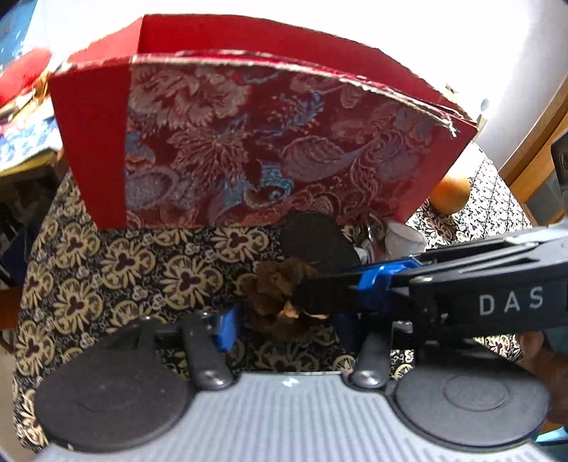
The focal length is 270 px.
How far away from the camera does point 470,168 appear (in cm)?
43.1

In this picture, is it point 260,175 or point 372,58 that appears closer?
point 260,175

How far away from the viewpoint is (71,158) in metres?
0.113

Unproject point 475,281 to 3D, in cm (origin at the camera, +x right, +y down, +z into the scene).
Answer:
(5.0, 1.3, 5.9)

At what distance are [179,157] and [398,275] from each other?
0.428ft

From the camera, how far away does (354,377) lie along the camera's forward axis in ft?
0.197

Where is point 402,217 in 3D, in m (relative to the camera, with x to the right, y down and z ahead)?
(0.111, -0.019, 0.253)

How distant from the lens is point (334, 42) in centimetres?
26.5

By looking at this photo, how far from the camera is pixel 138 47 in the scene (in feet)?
0.649

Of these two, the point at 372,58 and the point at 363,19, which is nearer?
the point at 372,58

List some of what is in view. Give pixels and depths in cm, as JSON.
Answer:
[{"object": "brown pine cone", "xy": [280, 302], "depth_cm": 15.1}, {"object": "orange gourd", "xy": [451, 194], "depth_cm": 26.2}, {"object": "red brocade box", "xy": [249, 149], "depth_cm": 14.9}]

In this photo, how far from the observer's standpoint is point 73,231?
0.528ft

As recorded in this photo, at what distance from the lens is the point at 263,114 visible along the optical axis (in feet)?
0.428

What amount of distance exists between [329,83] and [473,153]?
57.2 cm

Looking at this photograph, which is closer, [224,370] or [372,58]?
[224,370]

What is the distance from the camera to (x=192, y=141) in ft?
0.438

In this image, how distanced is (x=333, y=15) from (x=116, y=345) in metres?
0.798

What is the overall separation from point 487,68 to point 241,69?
3.699 ft
